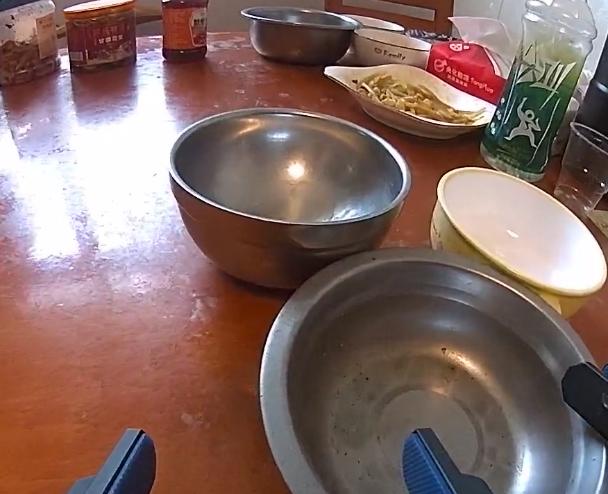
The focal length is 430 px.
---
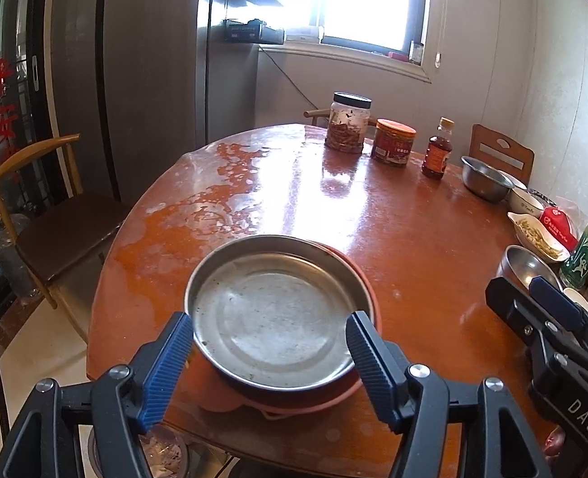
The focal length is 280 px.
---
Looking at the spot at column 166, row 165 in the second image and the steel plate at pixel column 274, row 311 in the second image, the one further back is the spot at column 166, row 165 in the second image.
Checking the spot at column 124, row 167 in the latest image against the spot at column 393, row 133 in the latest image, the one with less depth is the spot at column 393, row 133 in the latest image.
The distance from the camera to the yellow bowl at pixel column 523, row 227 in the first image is 25.9cm.
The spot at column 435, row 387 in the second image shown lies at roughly 6.7cm from the camera.
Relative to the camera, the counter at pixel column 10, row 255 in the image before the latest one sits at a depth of 21.7cm.
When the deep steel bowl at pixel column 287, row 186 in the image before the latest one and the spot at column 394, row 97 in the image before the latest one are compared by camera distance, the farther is the spot at column 394, row 97 in the image before the latest one.
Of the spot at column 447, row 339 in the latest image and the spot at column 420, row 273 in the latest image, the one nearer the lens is the spot at column 447, row 339 in the latest image.
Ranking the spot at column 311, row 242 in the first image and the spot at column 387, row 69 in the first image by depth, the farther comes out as the spot at column 387, row 69 in the first image.
